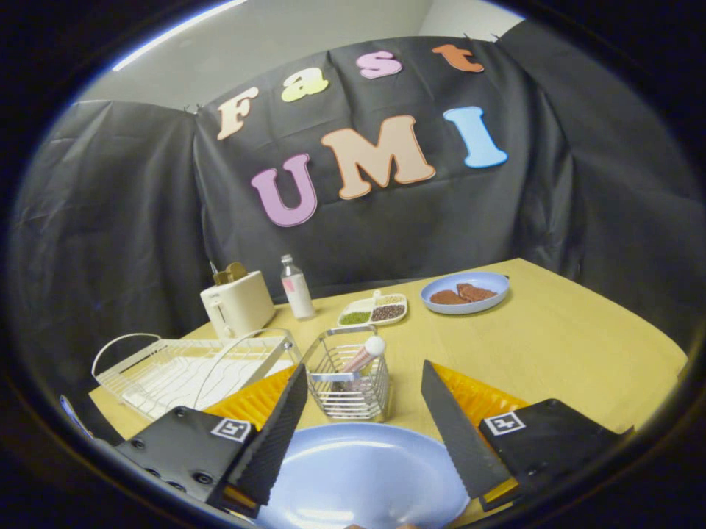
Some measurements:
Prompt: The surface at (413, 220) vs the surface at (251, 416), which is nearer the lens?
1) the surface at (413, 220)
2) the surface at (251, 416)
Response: 2

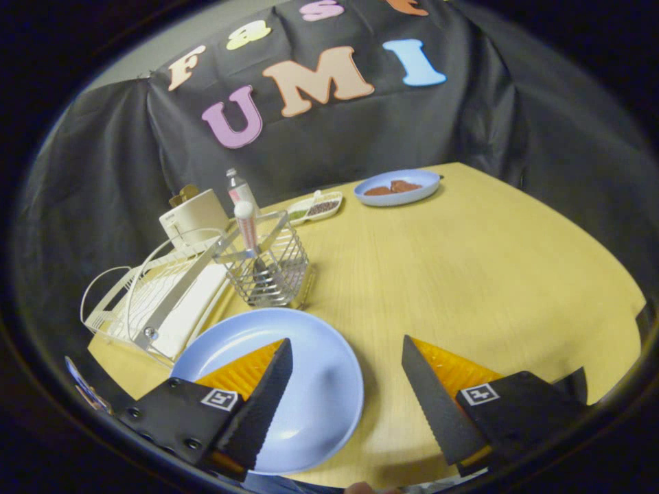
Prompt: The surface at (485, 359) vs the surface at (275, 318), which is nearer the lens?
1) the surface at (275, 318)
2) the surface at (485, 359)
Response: 2

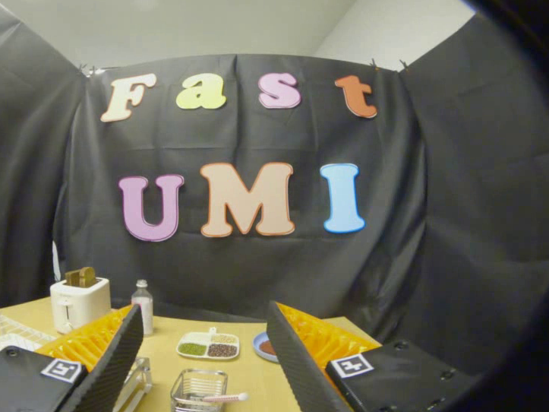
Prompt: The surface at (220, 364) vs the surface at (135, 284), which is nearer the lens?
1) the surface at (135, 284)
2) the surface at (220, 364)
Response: 2

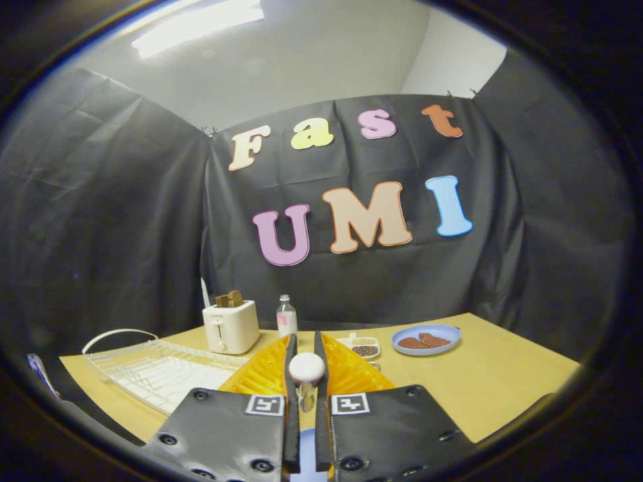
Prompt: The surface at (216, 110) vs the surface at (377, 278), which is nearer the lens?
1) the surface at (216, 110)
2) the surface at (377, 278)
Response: 2

